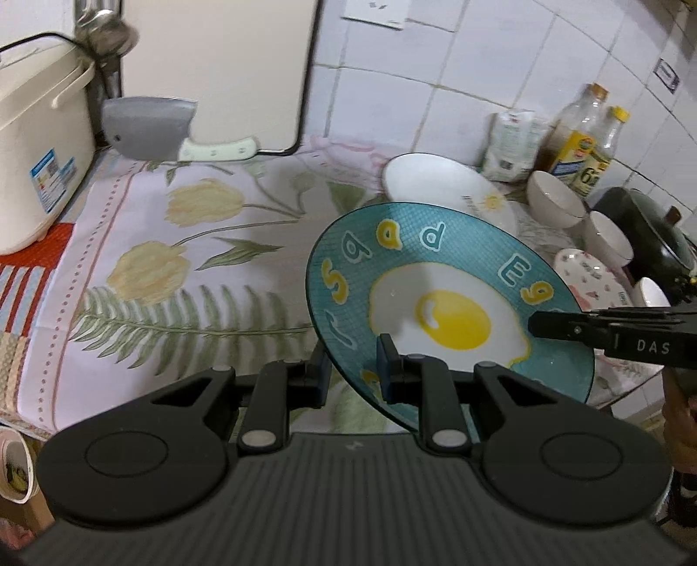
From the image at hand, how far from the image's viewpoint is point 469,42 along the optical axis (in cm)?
37.7

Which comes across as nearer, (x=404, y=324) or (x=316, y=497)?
(x=316, y=497)

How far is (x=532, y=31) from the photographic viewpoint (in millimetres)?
348

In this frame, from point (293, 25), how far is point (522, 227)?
0.448 metres

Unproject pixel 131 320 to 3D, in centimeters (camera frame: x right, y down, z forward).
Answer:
(-21.0, 4.9, 25.6)

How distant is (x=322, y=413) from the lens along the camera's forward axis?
24.9 cm

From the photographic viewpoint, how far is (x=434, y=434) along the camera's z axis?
0.062m

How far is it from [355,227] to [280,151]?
28.0cm

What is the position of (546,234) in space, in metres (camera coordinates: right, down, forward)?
(0.333, -0.059, 0.481)

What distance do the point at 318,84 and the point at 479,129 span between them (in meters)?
0.288

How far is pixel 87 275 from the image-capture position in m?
0.266

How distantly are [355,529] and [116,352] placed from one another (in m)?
0.294

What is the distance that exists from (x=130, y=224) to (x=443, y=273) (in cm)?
34.3

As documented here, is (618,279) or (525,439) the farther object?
(618,279)

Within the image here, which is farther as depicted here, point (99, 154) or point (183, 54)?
point (99, 154)

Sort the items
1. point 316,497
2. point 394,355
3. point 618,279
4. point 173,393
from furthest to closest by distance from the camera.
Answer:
1. point 618,279
2. point 394,355
3. point 173,393
4. point 316,497

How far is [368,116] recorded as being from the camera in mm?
479

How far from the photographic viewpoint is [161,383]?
0.231m

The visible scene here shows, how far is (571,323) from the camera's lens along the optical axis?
186mm

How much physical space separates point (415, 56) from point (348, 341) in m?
0.433

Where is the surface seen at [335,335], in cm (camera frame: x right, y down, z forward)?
(-0.8, 3.3, 15.9)

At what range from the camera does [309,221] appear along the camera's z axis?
0.379 m

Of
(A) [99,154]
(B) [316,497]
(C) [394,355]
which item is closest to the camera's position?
(B) [316,497]
